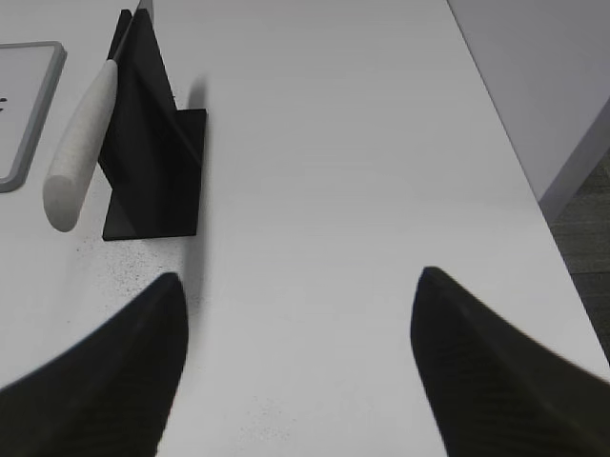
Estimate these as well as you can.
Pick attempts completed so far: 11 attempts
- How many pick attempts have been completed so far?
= 11 attempts have been completed so far.
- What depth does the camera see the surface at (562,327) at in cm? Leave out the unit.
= 34.6
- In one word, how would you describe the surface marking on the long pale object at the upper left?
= Speckled
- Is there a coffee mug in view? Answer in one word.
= No
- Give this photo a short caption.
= Black stand on a white table
